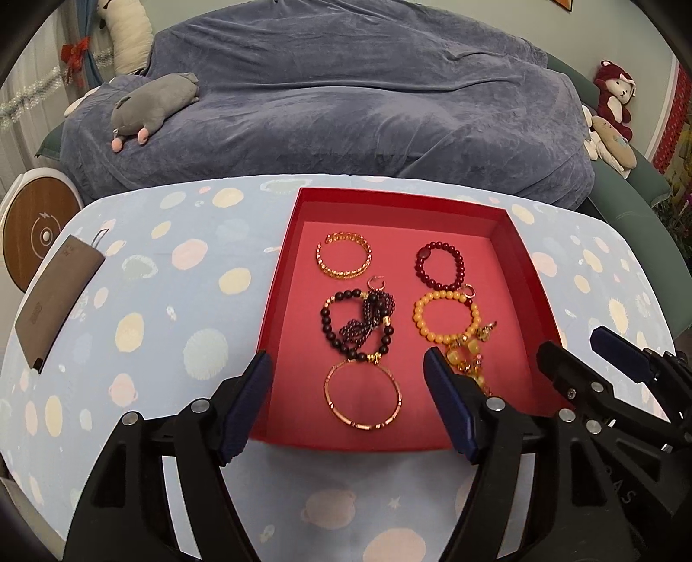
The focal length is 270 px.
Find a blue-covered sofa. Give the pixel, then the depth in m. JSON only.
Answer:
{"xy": [346, 95], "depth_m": 0.761}

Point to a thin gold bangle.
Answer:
[362,400]

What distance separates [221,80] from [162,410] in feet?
4.278

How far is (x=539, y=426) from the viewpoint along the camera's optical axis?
0.204 feet

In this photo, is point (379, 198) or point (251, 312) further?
point (379, 198)

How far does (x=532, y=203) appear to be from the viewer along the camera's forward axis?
0.382 metres

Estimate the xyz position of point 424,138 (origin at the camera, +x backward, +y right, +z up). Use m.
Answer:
(-0.696, 0.232, 0.429)

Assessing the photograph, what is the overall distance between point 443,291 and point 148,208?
0.439 meters

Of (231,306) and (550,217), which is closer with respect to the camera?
(231,306)

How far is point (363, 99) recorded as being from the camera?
2.435ft

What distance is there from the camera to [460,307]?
24.6cm

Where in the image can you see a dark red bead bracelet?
(438, 271)

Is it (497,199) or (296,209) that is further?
(497,199)

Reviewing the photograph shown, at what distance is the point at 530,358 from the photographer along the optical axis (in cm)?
20.7

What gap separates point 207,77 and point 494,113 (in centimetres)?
126.3

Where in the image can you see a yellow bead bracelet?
(445, 315)

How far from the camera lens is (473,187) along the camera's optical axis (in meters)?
0.800

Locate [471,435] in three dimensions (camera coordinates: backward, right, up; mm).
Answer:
(-64, 37, -47)

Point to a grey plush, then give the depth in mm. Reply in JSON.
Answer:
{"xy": [151, 103], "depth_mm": 586}

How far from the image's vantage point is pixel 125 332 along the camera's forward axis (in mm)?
207

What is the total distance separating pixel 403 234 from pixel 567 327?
0.237m

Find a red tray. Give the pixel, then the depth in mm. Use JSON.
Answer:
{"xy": [277, 302], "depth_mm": 208}

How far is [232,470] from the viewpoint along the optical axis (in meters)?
0.151
